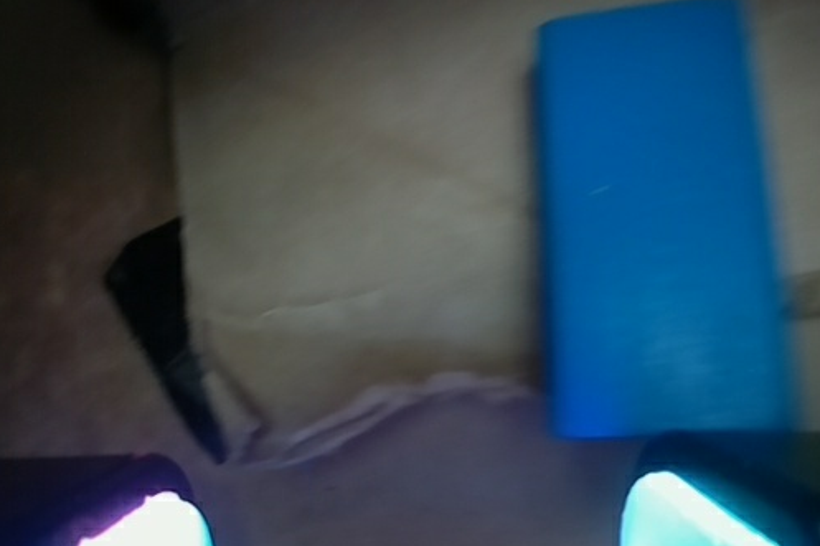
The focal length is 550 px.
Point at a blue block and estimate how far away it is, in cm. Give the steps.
Position in the image: (665, 315)
Edge pixels: (633, 8), (675, 428)
Size in pixels = sqrt((675 - 633)^2 + (428 - 8)^2) = 422 px
Actual size ≈ 6.1 cm
Depth = focal length * actual size / size in pixels = 550 * 6.1 / 422 = 8.0 cm
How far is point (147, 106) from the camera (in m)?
0.111
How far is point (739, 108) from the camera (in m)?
0.074
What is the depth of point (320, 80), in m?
0.106
